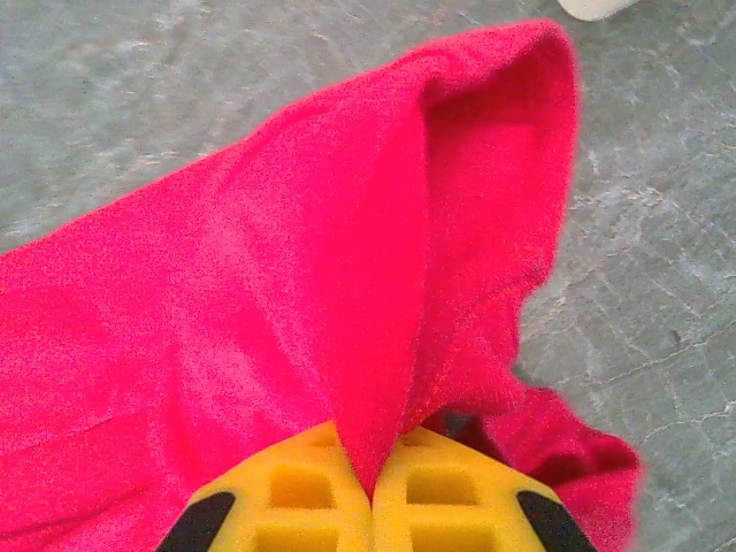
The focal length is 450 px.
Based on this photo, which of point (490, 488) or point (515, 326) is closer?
point (490, 488)

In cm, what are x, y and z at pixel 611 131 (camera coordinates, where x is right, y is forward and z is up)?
(11.5, 21.5, 6.8)

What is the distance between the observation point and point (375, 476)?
6.8cm

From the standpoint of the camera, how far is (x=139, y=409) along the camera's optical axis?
0.217 metres

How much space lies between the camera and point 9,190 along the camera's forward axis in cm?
25.1

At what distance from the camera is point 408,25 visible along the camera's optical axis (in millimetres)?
228

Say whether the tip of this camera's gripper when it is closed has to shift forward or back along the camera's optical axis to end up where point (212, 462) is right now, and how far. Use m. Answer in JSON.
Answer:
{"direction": "forward", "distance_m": 0.105}

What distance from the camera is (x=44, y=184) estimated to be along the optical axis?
24.9 cm

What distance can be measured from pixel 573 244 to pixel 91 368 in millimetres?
242

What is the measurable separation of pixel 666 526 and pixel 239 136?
0.281m

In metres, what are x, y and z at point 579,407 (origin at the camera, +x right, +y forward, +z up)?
(0.098, 0.212, -0.064)

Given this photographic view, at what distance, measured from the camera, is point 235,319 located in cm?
19.0

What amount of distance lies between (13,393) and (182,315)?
3.74 inches

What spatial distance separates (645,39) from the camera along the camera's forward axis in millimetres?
214

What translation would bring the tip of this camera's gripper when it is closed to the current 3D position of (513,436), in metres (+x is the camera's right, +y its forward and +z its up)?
(0.062, 0.104, -0.037)

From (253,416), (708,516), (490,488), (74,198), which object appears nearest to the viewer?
(490,488)

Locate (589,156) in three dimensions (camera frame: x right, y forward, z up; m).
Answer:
(0.104, 0.215, 0.056)

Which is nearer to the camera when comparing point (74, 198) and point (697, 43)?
point (697, 43)

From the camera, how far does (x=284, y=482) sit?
0.070 m

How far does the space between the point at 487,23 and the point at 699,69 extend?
103mm

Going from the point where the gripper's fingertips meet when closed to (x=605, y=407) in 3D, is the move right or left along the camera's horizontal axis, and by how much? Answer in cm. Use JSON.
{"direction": "right", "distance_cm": 11.0}

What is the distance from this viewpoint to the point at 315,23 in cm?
23.4

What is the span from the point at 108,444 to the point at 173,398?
0.044 meters

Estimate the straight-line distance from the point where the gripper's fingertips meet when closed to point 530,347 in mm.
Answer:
144

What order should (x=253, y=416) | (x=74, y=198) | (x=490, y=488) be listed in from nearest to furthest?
1. (x=490, y=488)
2. (x=253, y=416)
3. (x=74, y=198)

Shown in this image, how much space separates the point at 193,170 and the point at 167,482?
151 mm
